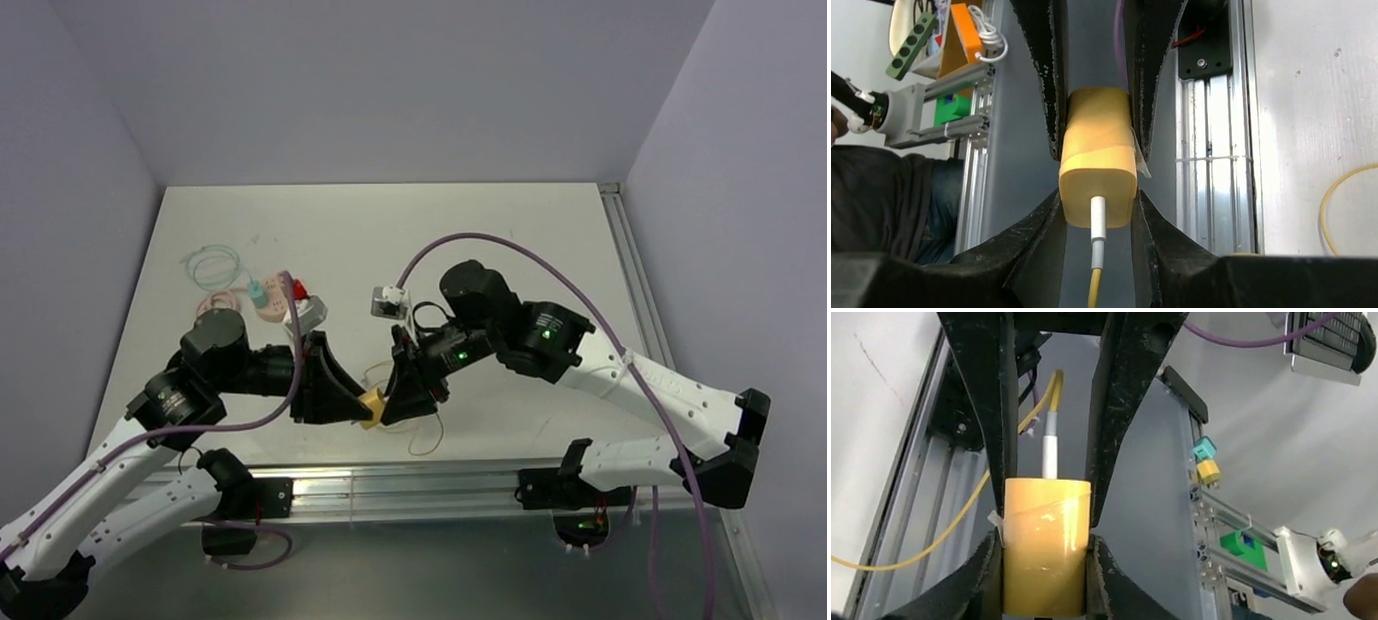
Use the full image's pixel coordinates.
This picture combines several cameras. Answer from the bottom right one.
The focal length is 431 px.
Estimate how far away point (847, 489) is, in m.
0.409
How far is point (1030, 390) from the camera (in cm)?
61.6
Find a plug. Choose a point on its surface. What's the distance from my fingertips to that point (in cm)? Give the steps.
Where the fingertips would meet: at (1051, 543), depth: about 14.9 cm
Plug: at (1043, 540), depth: about 12.8 cm
Forward = object depth - fingertip depth = 12.8 - 14.9 = -2.1 cm
Right of the fingertips: about -0.2 cm
Down from the fingertips: about -0.3 cm
Straight-line distance = sqrt(forward^2 + right^2 + down^2) = sqrt((-2.1)^2 + (-0.2)^2 + (-0.3)^2) = 2.1 cm
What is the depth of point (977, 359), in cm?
12.0
